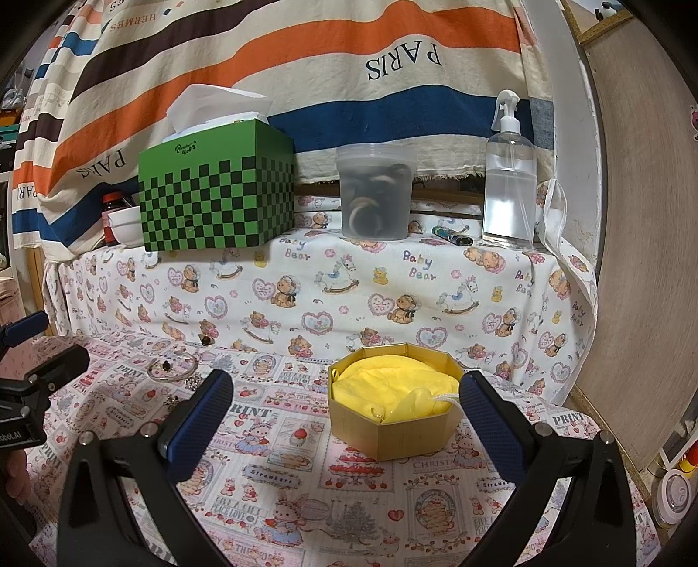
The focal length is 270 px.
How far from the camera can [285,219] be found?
32.6 cm

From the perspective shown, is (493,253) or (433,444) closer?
(433,444)

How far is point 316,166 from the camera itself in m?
0.33

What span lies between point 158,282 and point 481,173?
45.5 cm

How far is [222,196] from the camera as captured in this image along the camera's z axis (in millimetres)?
237

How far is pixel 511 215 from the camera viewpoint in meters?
0.28

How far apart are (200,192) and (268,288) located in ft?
0.43

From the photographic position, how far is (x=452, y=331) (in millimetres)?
284

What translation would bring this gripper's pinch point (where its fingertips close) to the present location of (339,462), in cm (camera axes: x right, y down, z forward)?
(-0.7, 9.2, 4.6)

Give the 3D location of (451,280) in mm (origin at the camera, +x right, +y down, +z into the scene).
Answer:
(106, -15, 259)

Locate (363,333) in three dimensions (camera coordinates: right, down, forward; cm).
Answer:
(1.8, 4.4, 30.0)

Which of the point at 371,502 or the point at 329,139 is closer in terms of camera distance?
the point at 371,502

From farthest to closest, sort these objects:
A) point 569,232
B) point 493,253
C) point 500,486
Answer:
point 569,232, point 493,253, point 500,486

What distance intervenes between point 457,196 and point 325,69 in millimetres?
263

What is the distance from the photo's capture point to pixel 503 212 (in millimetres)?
280

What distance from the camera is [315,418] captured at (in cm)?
22.3

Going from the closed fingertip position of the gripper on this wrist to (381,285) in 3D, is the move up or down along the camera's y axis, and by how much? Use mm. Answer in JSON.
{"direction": "up", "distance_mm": 45}

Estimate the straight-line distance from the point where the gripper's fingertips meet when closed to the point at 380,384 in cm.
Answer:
12.9

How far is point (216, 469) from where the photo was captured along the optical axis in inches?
6.08

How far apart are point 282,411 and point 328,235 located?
0.19 metres

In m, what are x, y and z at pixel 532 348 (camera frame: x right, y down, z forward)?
(0.215, 0.063, 0.252)

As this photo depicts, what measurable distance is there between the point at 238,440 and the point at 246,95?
0.36 meters

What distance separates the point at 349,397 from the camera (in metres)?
0.21

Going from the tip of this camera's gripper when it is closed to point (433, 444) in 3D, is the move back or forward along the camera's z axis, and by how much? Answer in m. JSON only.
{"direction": "forward", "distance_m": 0.042}

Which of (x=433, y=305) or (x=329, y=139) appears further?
(x=329, y=139)

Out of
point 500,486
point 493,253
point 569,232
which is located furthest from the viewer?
point 569,232

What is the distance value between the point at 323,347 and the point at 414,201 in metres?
0.23
